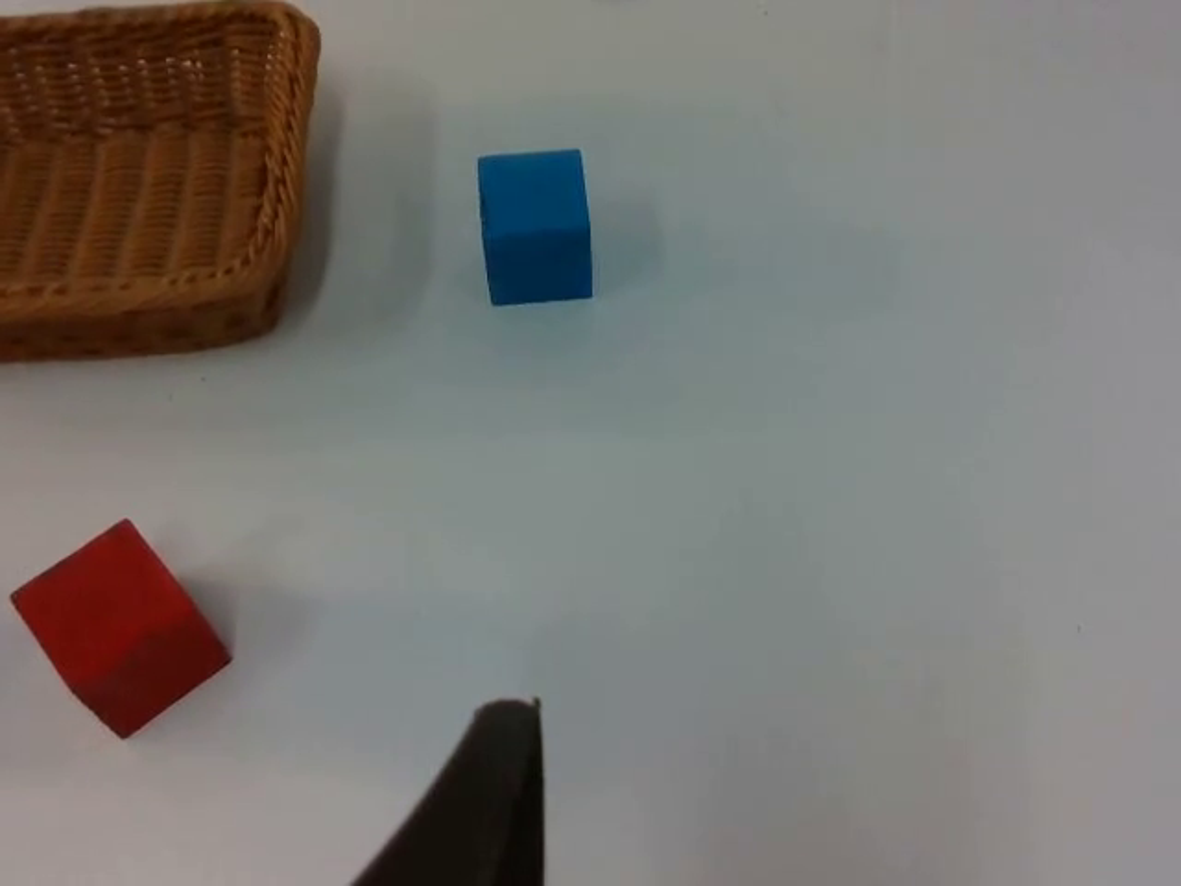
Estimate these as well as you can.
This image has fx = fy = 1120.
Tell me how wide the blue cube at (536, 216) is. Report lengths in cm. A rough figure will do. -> 5 centimetres
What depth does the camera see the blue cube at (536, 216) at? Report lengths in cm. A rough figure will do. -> 50 centimetres
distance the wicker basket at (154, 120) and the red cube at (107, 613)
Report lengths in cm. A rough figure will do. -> 31 centimetres
